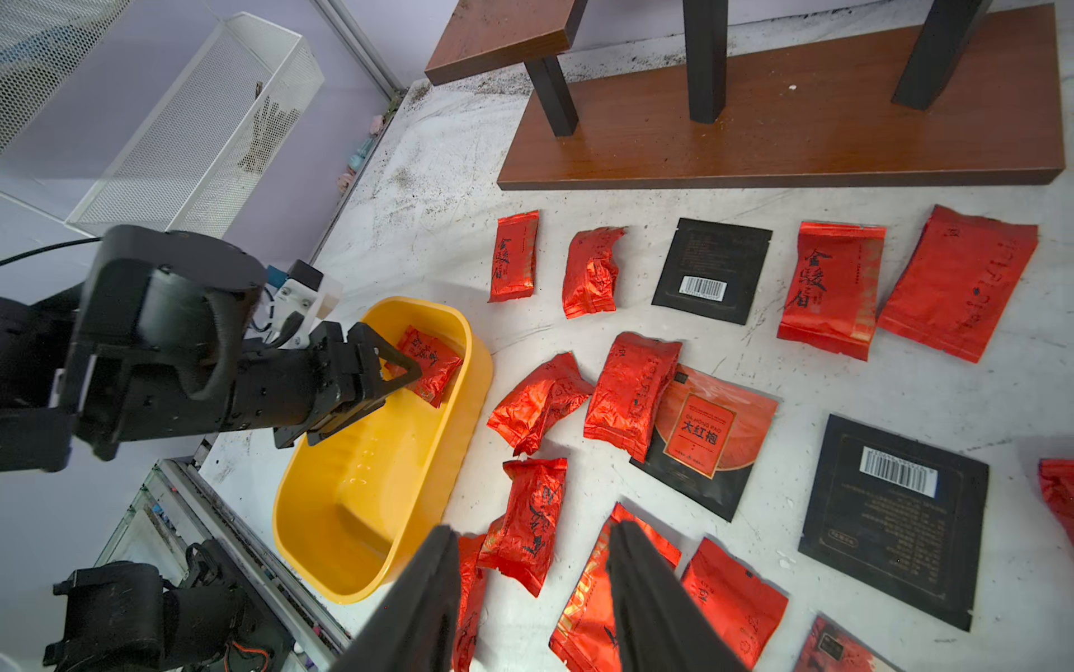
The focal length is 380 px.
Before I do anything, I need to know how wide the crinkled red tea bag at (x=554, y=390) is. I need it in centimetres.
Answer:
Roughly 4.5 centimetres.
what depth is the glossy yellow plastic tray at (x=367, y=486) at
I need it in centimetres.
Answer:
40.5 centimetres, roughly.
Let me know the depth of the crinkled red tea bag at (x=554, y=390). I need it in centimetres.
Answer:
32.1 centimetres or so.
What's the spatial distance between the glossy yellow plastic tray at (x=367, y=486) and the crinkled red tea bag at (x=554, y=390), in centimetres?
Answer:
They're about 24.0 centimetres apart.
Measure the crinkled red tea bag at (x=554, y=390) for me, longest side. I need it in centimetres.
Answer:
About 9.0 centimetres.
